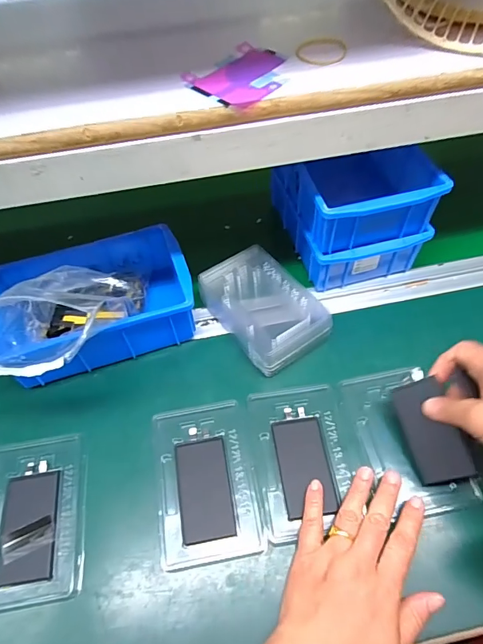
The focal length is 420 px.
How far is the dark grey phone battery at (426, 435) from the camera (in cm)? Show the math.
Endpoints: (415, 381), (456, 481)
Real size ≈ 9.3 cm
Size in pixels = √((456 − 415)² + (481 − 381)²) = 108 px
Depth = focal length × real size / size in pixels = 420 × 9.3 / 108 = 36.2 cm
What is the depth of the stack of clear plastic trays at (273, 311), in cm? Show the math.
Endpoints: (224, 260), (303, 353)
Real size ≈ 13.2 cm
Size in pixels = √((303 − 224)² + (353 − 260)²) = 122 px
Depth = focal length × real size / size in pixels = 420 × 13.2 / 122 = 45.4 cm
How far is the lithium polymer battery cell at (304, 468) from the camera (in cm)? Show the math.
Endpoints: (307, 416), (326, 515)
Real size ≈ 8.9 cm
Size in pixels = √((326 − 307)² + (515 − 416)²) = 101 px
Depth = focal length × real size / size in pixels = 420 × 8.9 / 101 = 37.0 cm
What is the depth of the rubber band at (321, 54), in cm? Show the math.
Endpoints: (295, 52), (346, 52)
Real size ≈ 4.2 cm
Size in pixels = 346 − 295 = 51 px
Depth = focal length × real size / size in pixels = 420 × 4.2 / 51 = 34.6 cm
